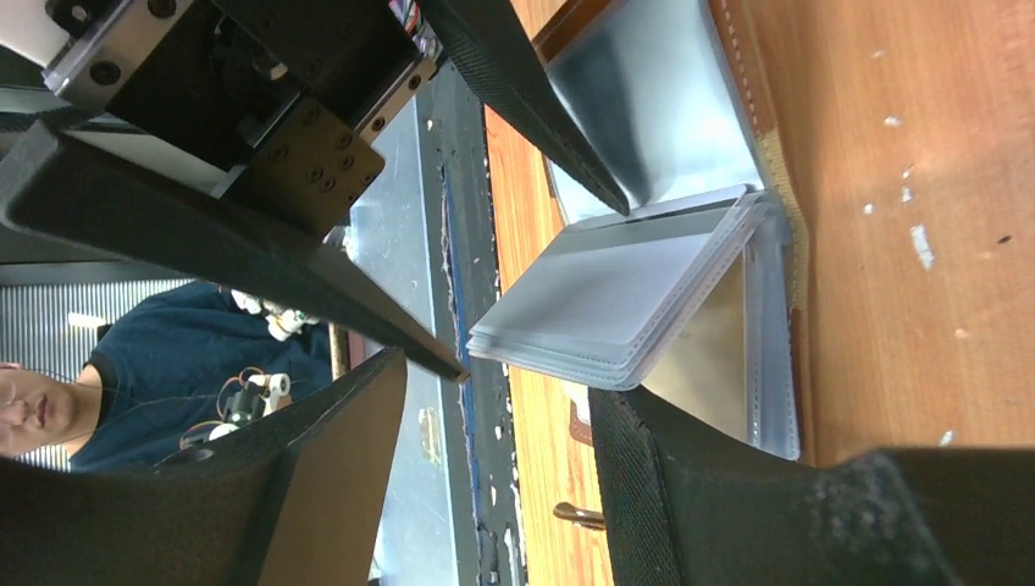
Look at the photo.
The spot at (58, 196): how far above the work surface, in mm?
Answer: 157
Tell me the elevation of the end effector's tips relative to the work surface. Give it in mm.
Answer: 62
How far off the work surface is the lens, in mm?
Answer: 119
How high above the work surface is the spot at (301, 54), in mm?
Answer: 107
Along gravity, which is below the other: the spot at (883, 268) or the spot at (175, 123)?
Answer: spot at (883, 268)
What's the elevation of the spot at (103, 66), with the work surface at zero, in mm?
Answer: 149
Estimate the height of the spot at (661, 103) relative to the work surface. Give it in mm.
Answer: 15
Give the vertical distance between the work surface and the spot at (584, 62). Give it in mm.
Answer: 22
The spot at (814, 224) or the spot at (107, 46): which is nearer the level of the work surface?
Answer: spot at (814, 224)
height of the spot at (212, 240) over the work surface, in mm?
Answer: 130
